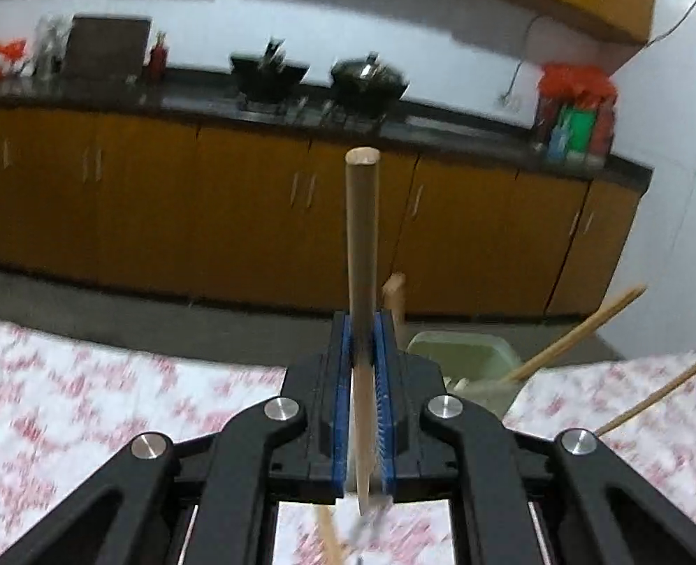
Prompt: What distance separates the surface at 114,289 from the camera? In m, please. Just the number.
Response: 1.60

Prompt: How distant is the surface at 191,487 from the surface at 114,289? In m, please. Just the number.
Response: 1.79

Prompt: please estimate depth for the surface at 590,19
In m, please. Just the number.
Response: 1.54

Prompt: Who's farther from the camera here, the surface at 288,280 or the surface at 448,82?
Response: surface at 448,82

